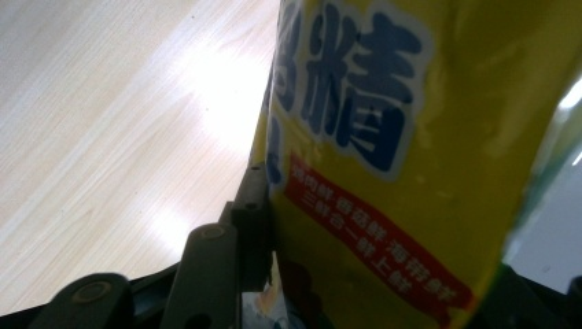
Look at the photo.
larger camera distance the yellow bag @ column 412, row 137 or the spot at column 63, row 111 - The spot at column 63, row 111
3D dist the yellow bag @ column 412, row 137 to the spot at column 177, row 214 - 0.282 metres
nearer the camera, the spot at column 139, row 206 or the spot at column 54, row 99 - The spot at column 54, row 99
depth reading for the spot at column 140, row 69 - 0.228 metres
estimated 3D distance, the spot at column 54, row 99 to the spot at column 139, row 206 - 0.119 metres
